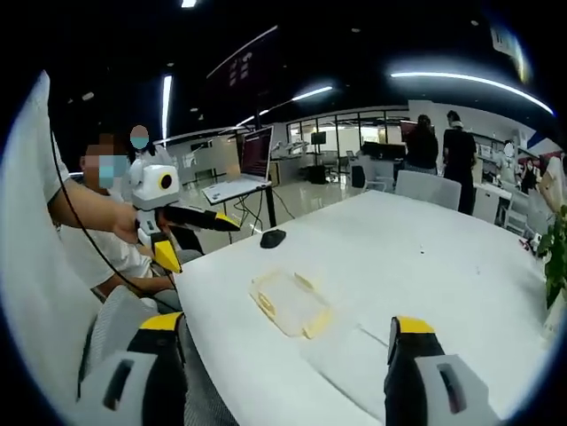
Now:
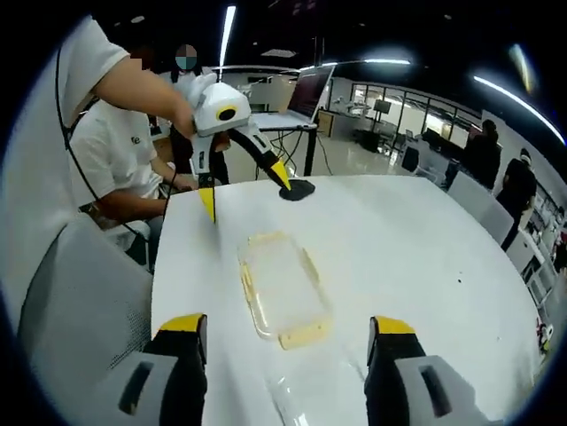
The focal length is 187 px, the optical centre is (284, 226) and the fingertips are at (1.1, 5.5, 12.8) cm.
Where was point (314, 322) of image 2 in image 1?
[321, 315]
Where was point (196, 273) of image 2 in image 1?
[223, 317]
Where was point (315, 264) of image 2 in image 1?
[307, 279]
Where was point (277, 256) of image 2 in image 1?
[278, 284]
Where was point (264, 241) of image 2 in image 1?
[265, 278]
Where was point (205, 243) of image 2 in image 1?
[216, 297]
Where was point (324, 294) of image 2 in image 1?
[321, 296]
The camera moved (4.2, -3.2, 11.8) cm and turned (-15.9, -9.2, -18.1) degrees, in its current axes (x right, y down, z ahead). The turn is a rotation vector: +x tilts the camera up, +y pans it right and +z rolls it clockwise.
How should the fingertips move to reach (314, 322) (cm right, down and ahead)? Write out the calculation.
Match in image 1: (321, 315)
Lens distortion: small
Without the rotation = (321, 315) rotated by (15.9, 9.2, 18.1) degrees = (328, 271)
Disparity in y = 271 - 322 = -51 px
Pixels from centre = 271 - 226 = 45 px
Depth = (focal length * move down - pixels from centre * move ahead) / disparity = (187 * (-3.2) - 45 * 11.8) / (-51) = (-598.4 - 531) / (-51) = -1129.4 / (-51) = 22.1 cm
Right of the camera ≈ 3.9 cm
Down from the camera ≈ 12.5 cm
Offset = (right, down, depth) - fingertips = (3.9, 12.5, 22.1) - (1.1, 5.5, 12.8) = (2.8, 7.0, 9.3) cm
Between the fingers? no
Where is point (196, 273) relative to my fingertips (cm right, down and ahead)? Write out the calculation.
Match in image 1: (223, 317)
Lens distortion: noticeable, but triangulation still works here
Without the rotation = (223, 317) rotated by (15.9, 9.2, 18.1) degrees = (243, 242)
Disparity in x = 243 - 196 = 47 px
Pixels from centre = 243 - 284 = -41 px
Depth = (focal length * move right - pixels from centre * move ahead) / disparity = (187 * 4.2 - (-41) * 11.8) / 47 = (785.4 - (-483.8)) / 47 = 1269.2 / 47 = 27.0 cm
Right of the camera ≈ -14.1 cm
Down from the camera ≈ 7.5 cm
Offset = (right, down, depth) - fingertips = (-14.1, 7.5, 27.0) - (1.1, 5.5, 12.8) = (-15.2, 2.0, 14.2) cm
Between the fingers? no
